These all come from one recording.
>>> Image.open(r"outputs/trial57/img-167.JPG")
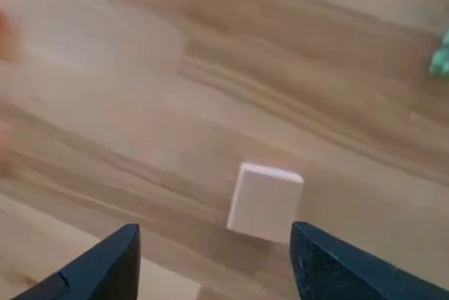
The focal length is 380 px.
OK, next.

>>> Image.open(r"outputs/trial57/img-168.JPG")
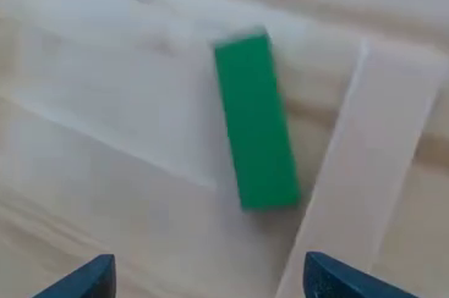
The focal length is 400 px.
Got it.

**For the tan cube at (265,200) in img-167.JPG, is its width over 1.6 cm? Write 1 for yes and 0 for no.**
1

